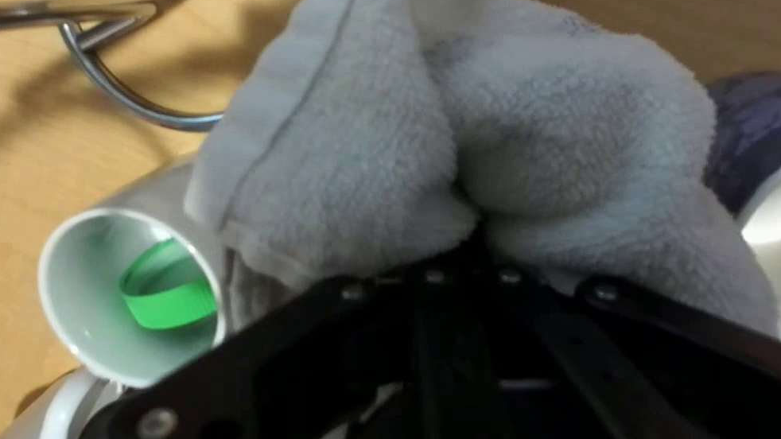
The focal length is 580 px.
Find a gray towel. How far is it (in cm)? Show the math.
Location: (532, 129)
Endpoints: (225, 111), (714, 124)
Span in the image = √((714 − 225)² + (124 − 111)²) = 489 px
True span ≈ 10.0 cm
Distance = focal length × true span / span in the image = 580 × 10.0 / 489 = 11.9 cm
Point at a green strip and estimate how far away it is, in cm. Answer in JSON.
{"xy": [171, 307], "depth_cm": 24.2}
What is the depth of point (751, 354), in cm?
10.0
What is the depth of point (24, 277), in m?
0.34
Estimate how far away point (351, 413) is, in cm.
11.9
